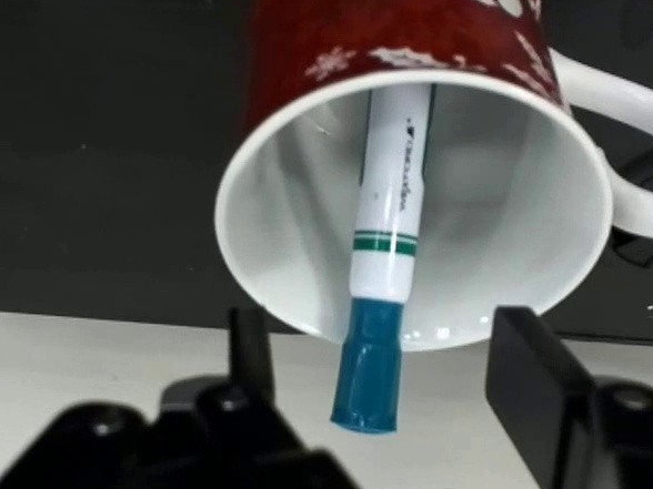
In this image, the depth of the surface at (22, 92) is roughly 11 inches.
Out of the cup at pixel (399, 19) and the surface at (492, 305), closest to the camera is the cup at pixel (399, 19).
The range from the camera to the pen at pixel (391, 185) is 8 inches.
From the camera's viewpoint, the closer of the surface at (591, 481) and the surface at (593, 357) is the surface at (591, 481).
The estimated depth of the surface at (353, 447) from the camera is 17 inches.
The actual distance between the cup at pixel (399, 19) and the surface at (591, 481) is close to 5 inches.
